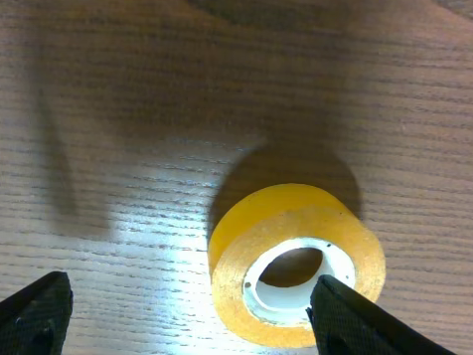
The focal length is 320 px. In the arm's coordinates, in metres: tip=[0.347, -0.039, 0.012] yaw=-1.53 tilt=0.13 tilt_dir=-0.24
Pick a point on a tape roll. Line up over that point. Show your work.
Tape roll: pixel (290, 217)
Spot straight below the gripper: (185, 247)
Error right in the picture: about 0.031 m
Error up in the picture: about 0.021 m
Picture right, in the arm's axes = (cos(yaw), sin(yaw)) = (cos(-1.53), sin(-1.53)) = (0.041, -0.999)
Picture up, in the arm's axes = (-sin(yaw), cos(yaw)) = (0.999, 0.041)
Move = error right * picture right + error up * picture up = 0.031 * (0.041, -0.999) + 0.021 * (0.999, 0.041) = (0.022, -0.030) m
New position = tip + move = (0.347, -0.039) + (0.022, -0.030) = (0.369, -0.069) m
Distance to move = sqrt(0.022^2 + (-0.030)^2) = 0.037 m
Lined up to begin with (within 0.02 m)? 0.037 >= 0.02, so no
